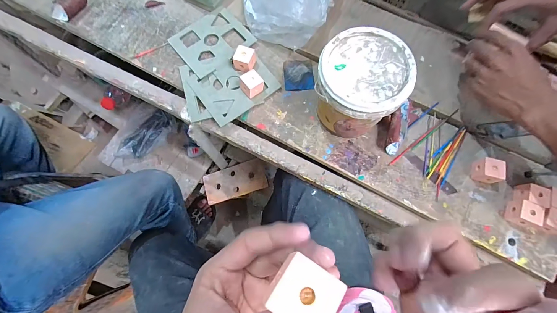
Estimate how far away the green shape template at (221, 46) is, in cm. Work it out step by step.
Endpoints: (183, 61), (239, 21)
Real size ≈ 13.4 cm
Size in pixels = √((239 - 183)² + (61 - 21)²) = 69 px
Focal length ≈ 250 px
Distance from the camera = focal length · real size / size in pixels = 250 · 13.4 / 69 = 48.6 cm
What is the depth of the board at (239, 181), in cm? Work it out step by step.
Endpoints: (205, 192), (265, 171)
Real size ≈ 18.7 cm
Size in pixels = √((265 - 205)² + (192 - 171)²) = 64 px
Distance from the camera = focal length · real size / size in pixels = 250 · 18.7 / 64 = 73.0 cm
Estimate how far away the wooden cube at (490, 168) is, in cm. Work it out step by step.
Endpoints: (470, 170), (506, 170)
Real size ≈ 5.7 cm
Size in pixels = 506 - 470 = 36 px
Distance from the camera = focal length · real size / size in pixels = 250 · 5.7 / 36 = 39.6 cm
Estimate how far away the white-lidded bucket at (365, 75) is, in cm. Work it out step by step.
Endpoints: (355, 26), (355, 138)
Real size ≈ 17.5 cm
Size in pixels = 138 - 26 = 112 px
Distance from the camera = focal length · real size / size in pixels = 250 · 17.5 / 112 = 39.1 cm
